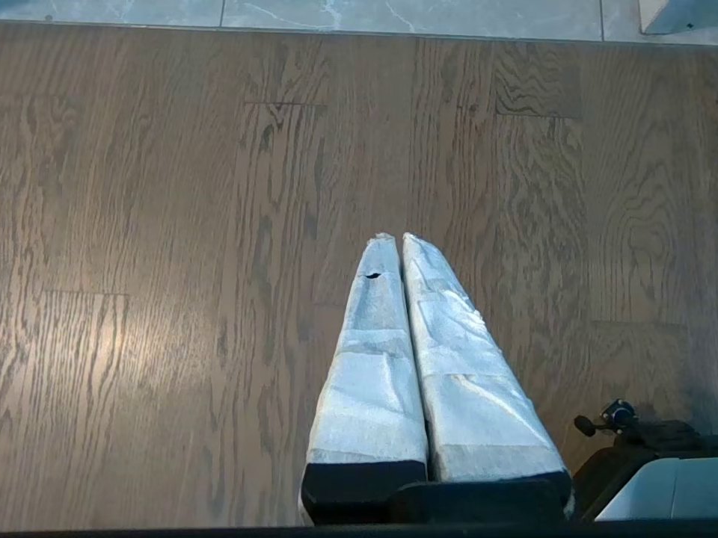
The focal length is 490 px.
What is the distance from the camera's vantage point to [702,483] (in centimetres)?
40.0

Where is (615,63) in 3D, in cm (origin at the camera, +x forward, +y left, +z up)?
(78.2, -41.0, 32.9)

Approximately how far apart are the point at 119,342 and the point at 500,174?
614mm

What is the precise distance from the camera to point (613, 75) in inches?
30.58

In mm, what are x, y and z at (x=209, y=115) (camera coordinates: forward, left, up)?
(768, 238, 243)

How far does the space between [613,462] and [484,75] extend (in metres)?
0.597

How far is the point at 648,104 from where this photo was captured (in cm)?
76.4

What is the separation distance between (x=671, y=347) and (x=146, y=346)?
0.742m

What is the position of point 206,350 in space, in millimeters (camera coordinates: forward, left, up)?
(685, 218, -117)

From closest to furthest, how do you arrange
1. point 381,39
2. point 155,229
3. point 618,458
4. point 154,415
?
1. point 618,458
2. point 154,415
3. point 155,229
4. point 381,39

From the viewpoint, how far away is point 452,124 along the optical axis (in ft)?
2.495

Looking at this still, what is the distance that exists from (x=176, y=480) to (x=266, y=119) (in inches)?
21.49

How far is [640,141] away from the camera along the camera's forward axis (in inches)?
29.53

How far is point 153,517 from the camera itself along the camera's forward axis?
63.8 cm

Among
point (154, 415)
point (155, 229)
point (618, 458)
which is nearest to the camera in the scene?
point (618, 458)

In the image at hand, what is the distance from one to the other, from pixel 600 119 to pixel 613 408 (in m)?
0.457

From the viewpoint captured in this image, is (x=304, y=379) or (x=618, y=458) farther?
(x=304, y=379)

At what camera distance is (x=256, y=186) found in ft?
2.427

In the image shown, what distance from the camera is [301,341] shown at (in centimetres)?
68.7

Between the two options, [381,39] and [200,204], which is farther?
[381,39]

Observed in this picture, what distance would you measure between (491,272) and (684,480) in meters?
0.360

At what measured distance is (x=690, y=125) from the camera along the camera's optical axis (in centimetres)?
75.5

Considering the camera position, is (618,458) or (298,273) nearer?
(618,458)
